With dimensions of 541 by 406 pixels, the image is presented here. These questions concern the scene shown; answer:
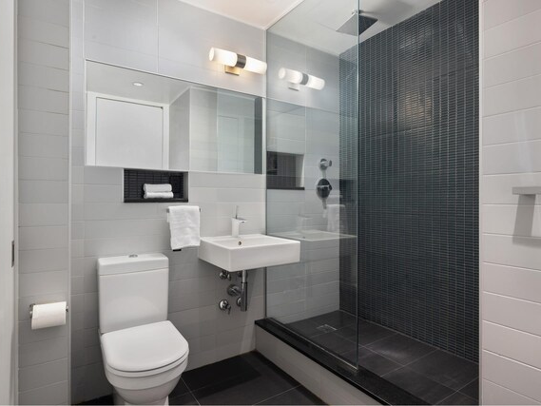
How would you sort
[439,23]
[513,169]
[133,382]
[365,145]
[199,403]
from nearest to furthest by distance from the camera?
[513,169] → [133,382] → [199,403] → [439,23] → [365,145]

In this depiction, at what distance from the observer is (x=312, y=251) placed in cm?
231

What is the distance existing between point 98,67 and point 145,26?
45 centimetres

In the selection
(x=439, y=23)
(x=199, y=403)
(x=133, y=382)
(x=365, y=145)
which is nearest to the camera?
(x=133, y=382)

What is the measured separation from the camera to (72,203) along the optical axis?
1832 mm

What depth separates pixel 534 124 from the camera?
1.16 meters

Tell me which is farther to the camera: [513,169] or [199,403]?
[199,403]

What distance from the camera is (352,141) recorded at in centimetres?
208

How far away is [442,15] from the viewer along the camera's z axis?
2.37 metres

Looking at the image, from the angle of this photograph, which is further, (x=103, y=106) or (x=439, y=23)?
(x=439, y=23)

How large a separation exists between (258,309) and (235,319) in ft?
0.72

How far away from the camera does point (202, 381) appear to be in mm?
2147

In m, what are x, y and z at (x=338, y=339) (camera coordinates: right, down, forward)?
(0.45, 0.91, 2.09)

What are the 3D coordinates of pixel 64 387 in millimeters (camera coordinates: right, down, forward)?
(-970, 866, 1435)

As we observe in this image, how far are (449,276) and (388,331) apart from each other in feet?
2.31

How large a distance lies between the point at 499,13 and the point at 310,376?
7.05 feet

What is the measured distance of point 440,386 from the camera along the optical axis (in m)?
1.94

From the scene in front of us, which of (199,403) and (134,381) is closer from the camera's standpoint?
(134,381)

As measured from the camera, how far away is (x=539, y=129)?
1.15m

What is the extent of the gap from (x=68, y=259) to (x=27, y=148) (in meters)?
0.53

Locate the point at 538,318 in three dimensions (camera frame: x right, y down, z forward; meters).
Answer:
(0.95, 0.41, 1.15)

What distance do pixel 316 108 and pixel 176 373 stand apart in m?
1.87

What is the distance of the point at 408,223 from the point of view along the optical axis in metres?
2.59
